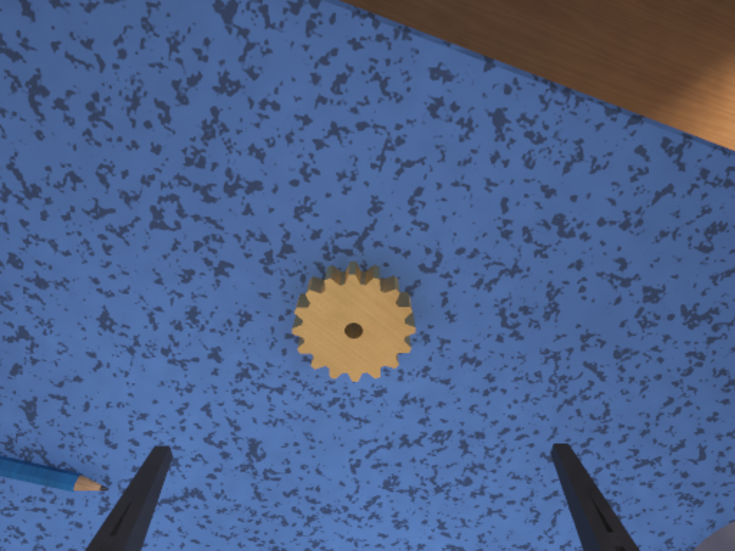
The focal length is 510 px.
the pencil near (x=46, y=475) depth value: 26.5 cm
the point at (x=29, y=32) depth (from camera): 18.6 cm
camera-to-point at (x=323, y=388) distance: 25.0 cm
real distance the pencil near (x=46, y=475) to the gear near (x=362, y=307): 19.6 cm
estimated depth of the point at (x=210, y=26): 18.5 cm
